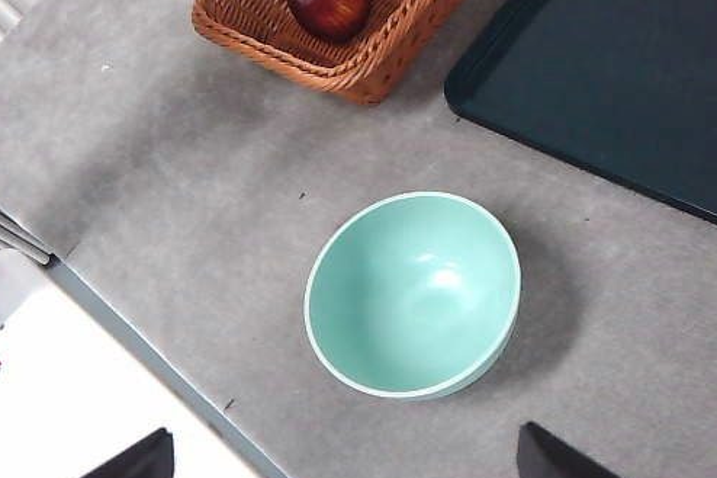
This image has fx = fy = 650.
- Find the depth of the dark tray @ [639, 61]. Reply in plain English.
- The range from the camera to the dark tray is 0.411 m.
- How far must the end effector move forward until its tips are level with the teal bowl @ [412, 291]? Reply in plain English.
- Looking down the gripper's axis, the fingertips are behind the teal bowl by 0.272 m.
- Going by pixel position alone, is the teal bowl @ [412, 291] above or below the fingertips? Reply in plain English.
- The teal bowl @ [412, 291] appears above the fingertips in the photo.
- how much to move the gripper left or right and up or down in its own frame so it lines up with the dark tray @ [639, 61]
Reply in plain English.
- Aligning the claw with the dark tray @ [639, 61] in the gripper frame takes 0.184 m to the right and 0.056 m up.
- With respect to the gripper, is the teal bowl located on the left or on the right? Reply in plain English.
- In this image, the teal bowl sits on the gripper's right.
